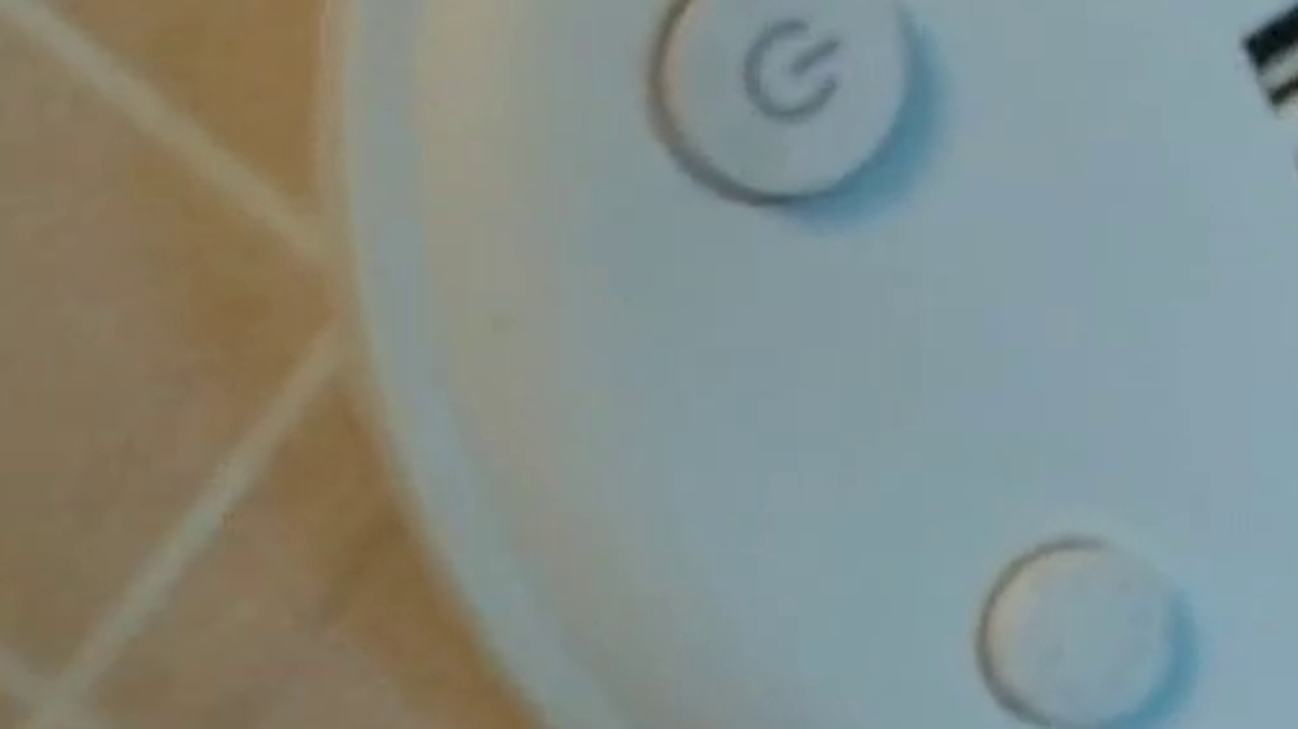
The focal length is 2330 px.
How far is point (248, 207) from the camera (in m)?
0.18
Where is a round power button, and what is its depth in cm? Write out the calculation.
Position in the image: (789, 42)
Opposite edges: (680, 5), (887, 144)
Size in pixels = √((887 − 680)² + (144 − 5)²) = 249 px
Real size ≈ 1.6 cm
Distance from the camera = focal length × real size ÷ size in pixels = 2330 × 1.6 ÷ 249 = 15.0 cm
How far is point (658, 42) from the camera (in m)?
0.15
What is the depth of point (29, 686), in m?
0.18
